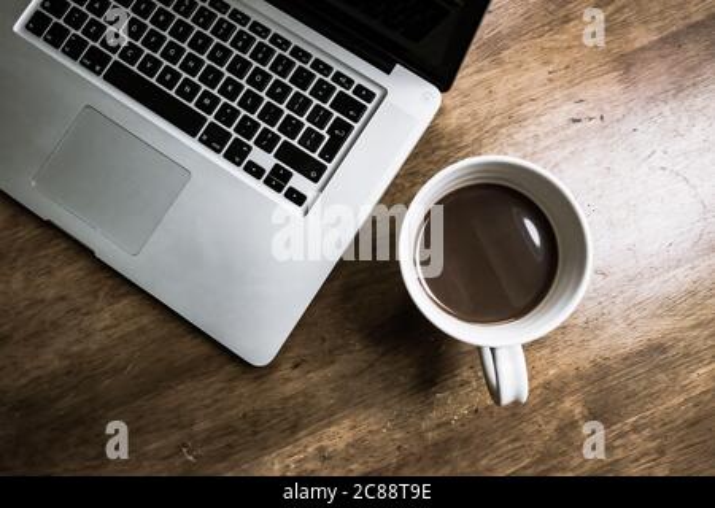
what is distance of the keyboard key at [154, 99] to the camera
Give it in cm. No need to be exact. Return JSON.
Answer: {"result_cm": 69}
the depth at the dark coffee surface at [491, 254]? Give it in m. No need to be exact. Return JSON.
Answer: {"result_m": 0.66}
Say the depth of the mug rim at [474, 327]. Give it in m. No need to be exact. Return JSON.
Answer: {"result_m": 0.63}
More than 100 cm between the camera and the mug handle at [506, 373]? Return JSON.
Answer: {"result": false}
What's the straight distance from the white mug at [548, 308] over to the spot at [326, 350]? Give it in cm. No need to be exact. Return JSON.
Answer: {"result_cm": 15}
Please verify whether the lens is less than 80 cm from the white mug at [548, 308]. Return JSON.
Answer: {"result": true}
